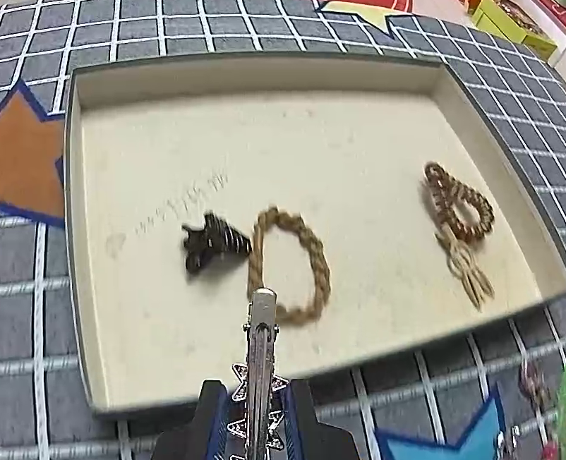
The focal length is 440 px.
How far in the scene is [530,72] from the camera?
45.4 cm

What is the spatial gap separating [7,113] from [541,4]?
7.181 ft

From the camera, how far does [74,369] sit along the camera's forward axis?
18.0 centimetres

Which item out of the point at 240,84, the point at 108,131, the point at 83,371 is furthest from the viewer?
the point at 240,84

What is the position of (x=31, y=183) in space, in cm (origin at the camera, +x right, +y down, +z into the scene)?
(-14.9, -3.2, 22.9)

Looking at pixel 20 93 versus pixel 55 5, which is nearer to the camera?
pixel 20 93

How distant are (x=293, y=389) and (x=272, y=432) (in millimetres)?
20

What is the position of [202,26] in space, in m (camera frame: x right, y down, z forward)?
(-0.067, -0.179, 0.347)

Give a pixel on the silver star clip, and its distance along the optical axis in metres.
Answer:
(260, 385), 0.122 metres

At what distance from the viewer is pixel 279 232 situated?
23.9 cm

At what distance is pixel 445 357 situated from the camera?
224mm

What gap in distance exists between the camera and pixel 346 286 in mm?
231

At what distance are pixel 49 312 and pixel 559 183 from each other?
0.41m

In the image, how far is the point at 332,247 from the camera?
0.794ft

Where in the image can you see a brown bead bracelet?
[461,208]

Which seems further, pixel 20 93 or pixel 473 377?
pixel 20 93

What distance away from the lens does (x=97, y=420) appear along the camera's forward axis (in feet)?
0.56

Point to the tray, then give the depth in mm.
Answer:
(90, 250), 212 mm

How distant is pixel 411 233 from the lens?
262 mm

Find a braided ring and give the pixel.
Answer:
(291,264)

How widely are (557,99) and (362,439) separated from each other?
46.6 centimetres
